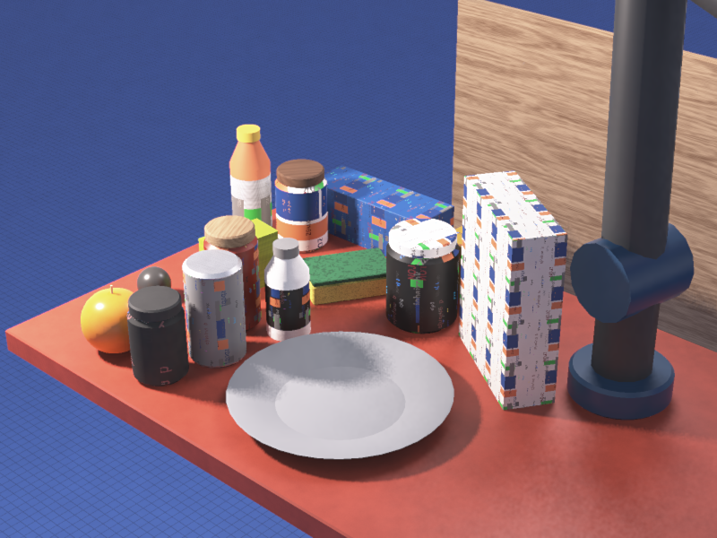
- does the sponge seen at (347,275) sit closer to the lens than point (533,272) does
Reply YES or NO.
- NO
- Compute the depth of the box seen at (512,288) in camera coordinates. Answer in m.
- 1.36 m
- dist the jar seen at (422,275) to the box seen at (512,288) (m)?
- 0.19 m
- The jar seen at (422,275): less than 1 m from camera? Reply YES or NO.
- NO
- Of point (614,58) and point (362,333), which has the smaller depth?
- point (614,58)
